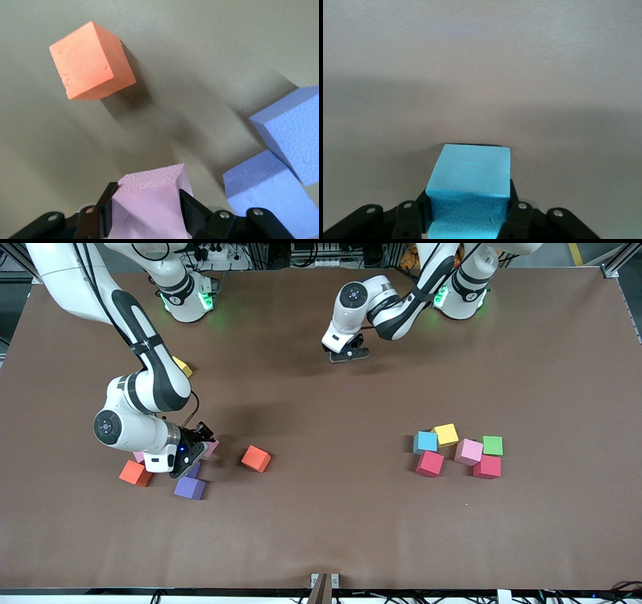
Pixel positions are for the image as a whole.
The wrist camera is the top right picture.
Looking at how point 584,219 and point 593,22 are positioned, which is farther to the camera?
point 584,219

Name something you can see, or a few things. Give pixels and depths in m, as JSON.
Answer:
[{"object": "blue block", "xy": [470, 192], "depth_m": 0.126}]

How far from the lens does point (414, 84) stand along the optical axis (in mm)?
162

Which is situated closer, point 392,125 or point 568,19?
point 568,19

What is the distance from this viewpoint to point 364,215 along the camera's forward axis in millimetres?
102

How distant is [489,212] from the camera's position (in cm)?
12.9

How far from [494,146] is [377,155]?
0.110 m

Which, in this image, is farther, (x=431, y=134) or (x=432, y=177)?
(x=431, y=134)

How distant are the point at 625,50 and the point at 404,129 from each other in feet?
0.661

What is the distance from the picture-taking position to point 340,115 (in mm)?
168

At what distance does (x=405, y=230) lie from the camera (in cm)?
8.6

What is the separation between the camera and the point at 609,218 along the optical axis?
8.43 inches

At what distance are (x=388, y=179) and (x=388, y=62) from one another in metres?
0.112

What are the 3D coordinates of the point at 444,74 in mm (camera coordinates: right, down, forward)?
(-33, -39, 160)

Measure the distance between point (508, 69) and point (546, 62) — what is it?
32mm

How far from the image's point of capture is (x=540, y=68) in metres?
0.161

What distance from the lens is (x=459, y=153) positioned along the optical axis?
0.161 metres

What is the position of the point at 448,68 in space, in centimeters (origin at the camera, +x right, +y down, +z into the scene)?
(-2.9, -4.4, 15.8)
